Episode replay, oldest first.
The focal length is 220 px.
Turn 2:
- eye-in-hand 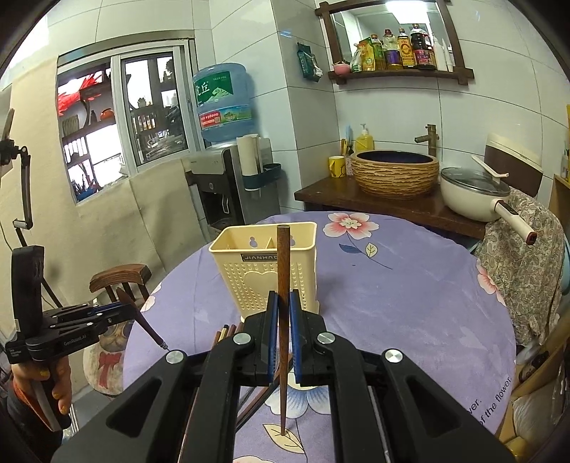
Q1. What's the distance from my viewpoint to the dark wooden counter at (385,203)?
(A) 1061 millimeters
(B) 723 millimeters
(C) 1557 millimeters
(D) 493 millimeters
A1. B

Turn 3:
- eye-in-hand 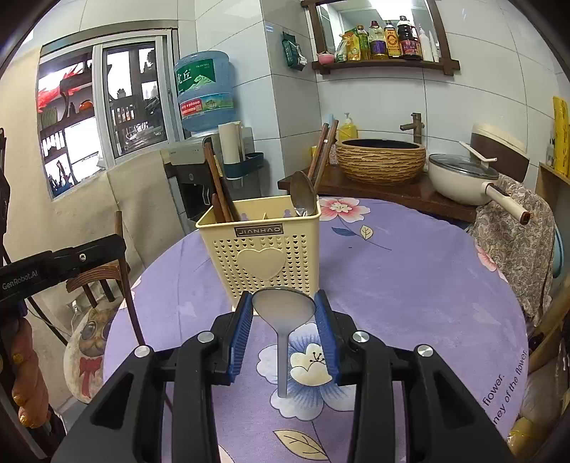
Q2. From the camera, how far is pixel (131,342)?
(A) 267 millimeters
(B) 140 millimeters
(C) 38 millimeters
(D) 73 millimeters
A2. A

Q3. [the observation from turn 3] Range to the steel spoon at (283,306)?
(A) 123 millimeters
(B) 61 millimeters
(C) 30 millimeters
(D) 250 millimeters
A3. A

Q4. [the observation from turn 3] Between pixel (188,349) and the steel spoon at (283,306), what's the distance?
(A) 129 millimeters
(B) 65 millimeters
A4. B

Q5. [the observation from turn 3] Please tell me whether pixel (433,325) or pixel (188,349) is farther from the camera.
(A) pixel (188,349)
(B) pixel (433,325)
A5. B

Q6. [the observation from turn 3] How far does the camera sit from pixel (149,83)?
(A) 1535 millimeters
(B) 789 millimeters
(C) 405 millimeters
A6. B

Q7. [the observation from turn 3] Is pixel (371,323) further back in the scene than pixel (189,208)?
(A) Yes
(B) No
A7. B

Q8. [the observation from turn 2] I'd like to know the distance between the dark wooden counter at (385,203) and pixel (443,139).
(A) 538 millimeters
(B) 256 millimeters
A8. A

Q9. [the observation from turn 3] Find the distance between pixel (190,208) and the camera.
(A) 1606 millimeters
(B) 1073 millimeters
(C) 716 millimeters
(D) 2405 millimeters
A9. B

